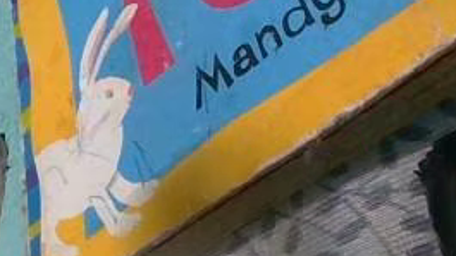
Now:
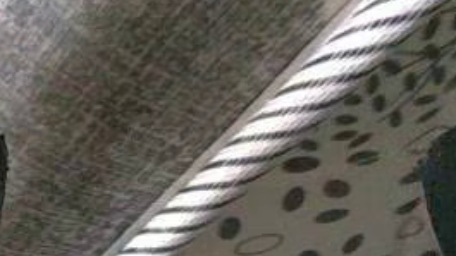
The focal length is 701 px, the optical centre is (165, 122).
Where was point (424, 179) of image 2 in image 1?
on the gripper
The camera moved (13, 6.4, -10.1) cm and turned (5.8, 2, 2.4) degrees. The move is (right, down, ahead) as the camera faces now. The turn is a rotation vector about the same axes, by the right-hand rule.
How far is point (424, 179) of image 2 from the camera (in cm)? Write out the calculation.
Same point in image 1: it moves with the camera, so can't triangulate
Depth: about 10.6 cm
